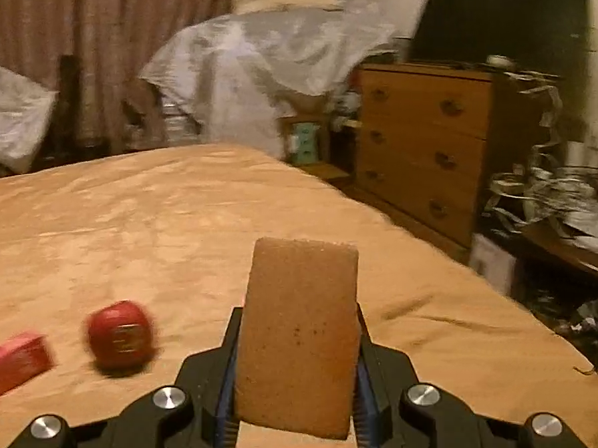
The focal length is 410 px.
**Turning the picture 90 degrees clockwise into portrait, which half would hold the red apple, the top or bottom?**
Top

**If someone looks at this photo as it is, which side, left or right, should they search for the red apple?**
Left

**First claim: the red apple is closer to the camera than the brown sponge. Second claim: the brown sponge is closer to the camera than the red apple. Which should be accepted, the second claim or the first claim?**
The second claim

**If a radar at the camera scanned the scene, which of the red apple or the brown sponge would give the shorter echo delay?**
The brown sponge

